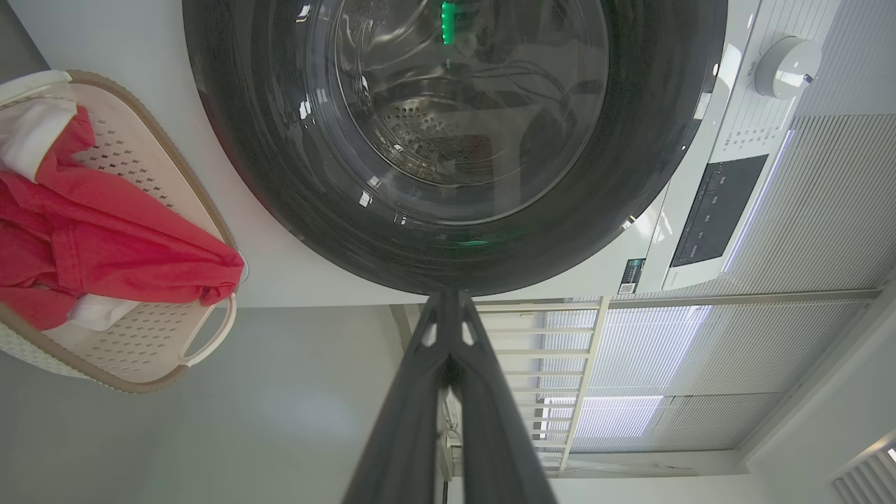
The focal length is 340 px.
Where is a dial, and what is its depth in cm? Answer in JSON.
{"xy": [783, 66], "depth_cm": 31.0}
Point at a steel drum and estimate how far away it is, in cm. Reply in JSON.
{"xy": [434, 132], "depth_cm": 39.9}
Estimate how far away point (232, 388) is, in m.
0.609
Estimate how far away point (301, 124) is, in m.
0.357
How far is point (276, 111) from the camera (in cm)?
33.7
